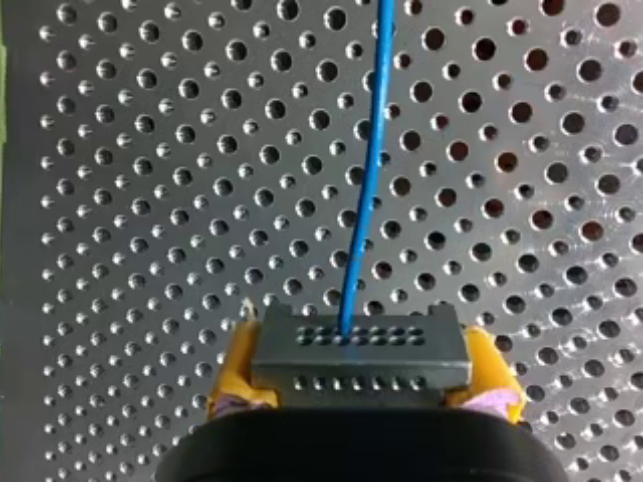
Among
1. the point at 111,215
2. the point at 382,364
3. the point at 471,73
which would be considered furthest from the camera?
the point at 111,215

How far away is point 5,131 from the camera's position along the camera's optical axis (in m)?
0.305

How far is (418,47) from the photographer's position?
241 mm

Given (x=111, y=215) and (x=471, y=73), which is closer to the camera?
(x=471, y=73)

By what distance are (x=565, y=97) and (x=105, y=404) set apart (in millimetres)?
285

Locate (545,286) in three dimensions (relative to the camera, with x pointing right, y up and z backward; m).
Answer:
(0.098, -0.020, -0.260)

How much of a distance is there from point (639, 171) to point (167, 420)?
269 millimetres

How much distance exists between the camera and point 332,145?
264mm

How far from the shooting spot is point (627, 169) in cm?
23.4

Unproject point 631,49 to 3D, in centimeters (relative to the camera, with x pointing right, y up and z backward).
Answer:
(11.5, 7.1, -22.2)

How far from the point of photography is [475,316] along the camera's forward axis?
27.0cm

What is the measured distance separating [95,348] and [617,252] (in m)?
0.265

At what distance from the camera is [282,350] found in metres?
0.118

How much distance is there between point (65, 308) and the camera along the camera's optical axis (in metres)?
0.330

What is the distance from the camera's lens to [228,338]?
30.9 centimetres

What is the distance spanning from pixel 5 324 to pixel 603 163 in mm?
316

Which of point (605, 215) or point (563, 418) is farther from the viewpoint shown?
point (563, 418)

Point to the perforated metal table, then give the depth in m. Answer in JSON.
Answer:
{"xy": [625, 201], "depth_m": 0.238}

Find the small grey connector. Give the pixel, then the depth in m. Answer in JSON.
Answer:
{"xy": [360, 348], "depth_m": 0.116}
